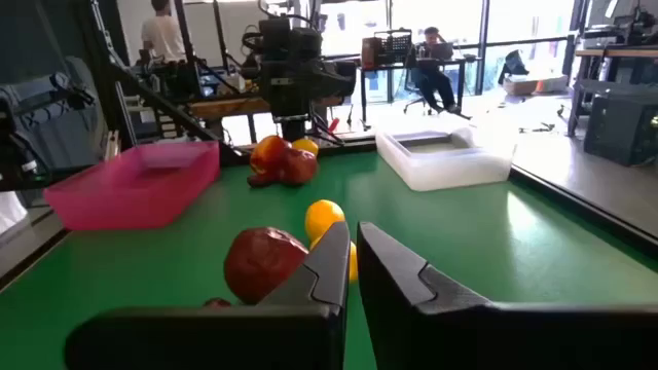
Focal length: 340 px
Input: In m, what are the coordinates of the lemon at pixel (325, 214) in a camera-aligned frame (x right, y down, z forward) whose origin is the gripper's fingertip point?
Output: (-0.016, 0.014, 0.284)
